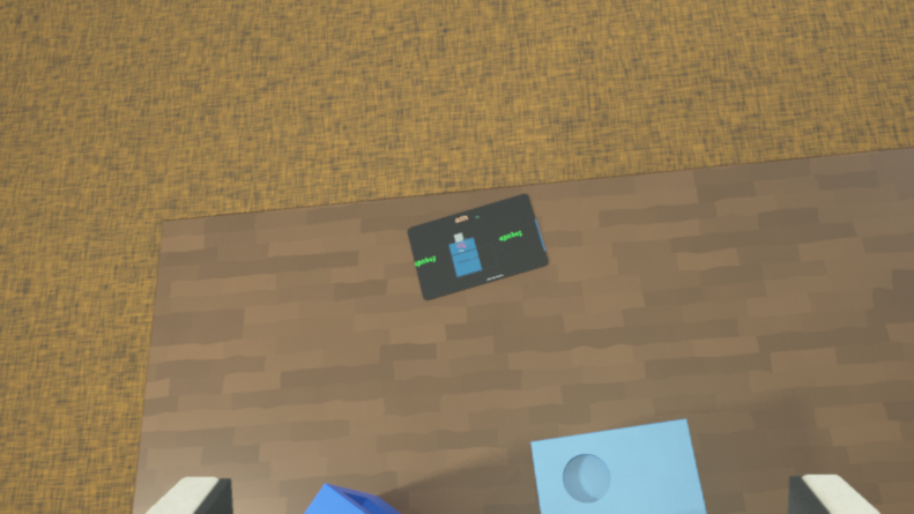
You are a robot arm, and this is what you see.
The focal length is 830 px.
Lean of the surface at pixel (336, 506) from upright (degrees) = 90
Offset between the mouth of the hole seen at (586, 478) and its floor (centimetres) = 0.7
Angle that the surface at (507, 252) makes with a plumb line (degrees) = 90
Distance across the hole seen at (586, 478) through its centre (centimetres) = 2.6
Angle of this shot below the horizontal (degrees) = 68
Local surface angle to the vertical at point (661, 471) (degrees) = 90
